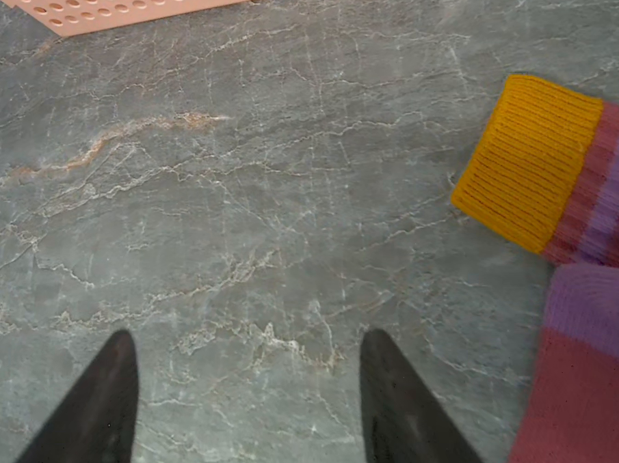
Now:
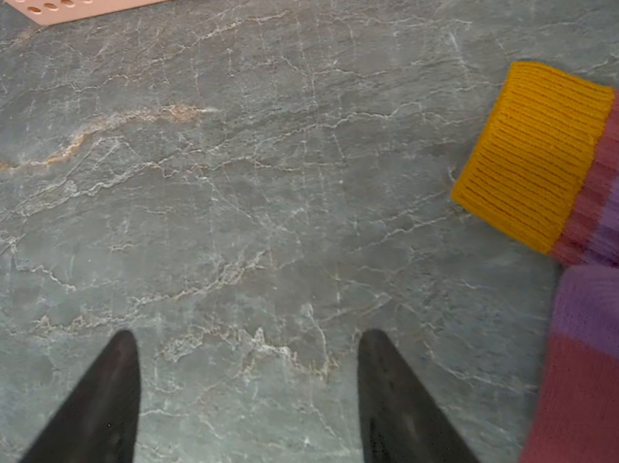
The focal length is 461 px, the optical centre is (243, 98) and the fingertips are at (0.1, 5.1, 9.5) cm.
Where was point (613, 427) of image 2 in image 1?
[600, 414]
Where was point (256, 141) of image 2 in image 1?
[267, 147]
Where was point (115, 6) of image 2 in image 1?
[132, 19]
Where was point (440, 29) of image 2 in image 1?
[441, 42]
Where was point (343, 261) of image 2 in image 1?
[348, 261]
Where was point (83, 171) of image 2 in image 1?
[101, 174]
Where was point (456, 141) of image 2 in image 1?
[455, 149]
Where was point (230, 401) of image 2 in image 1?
[242, 391]
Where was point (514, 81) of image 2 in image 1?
[509, 92]
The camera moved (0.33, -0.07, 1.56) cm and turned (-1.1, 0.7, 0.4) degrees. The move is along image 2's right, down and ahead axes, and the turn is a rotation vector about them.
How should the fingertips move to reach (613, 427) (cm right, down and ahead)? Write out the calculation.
Match in image 1: (600, 414)
Lens distortion: small
Corrected for the turn = (600, 414) rotated by (1.1, -0.7, -0.4) degrees = (589, 396)
Parallax in y = 396 - 427 = -31 px
Pixels from centre = 396 - 98 = 298 px
Depth = (focal length * move down - pixels from centre * move ahead) / parallax = (461 * (-0.07) - 298 * 1.56) / (-31) = (-32.27 - 464.88) / (-31) = -497.15 / (-31) = 16.0 cm
Right of the camera: about 12.9 cm
Down from the camera: about 10.7 cm
Offset = (right, down, depth) - fingertips = (12.9, 10.7, 16.0) - (0.1, 5.1, 9.5) = (12.8, 5.6, 6.5) cm
If I closed now, would that point be between the fingertips? no
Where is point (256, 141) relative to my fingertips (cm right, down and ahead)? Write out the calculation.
Match in image 1: (267, 147)
Lens distortion: small
Corrected for the turn = (267, 147) rotated by (1.1, -0.7, -0.4) degrees = (262, 138)
Parallax in x = 262 - 256 = 6 px, too small to triangulate
Estimated depth: about 25.2 cm
Right of the camera: about 0.7 cm
Down from the camera: about 2.2 cm
Offset = (right, down, depth) - fingertips = (0.7, 2.2, 25.2) - (0.1, 5.1, 9.5) = (0.6, -2.9, 15.7) cm
If I closed now, would that point be between the fingertips? no
